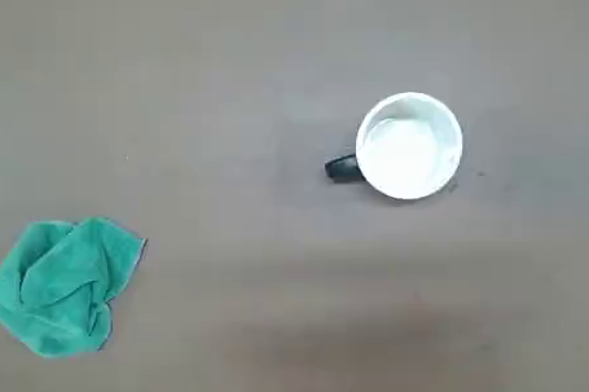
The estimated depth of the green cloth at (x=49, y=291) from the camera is 20.4 inches.
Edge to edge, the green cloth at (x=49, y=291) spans 4.6 inches.
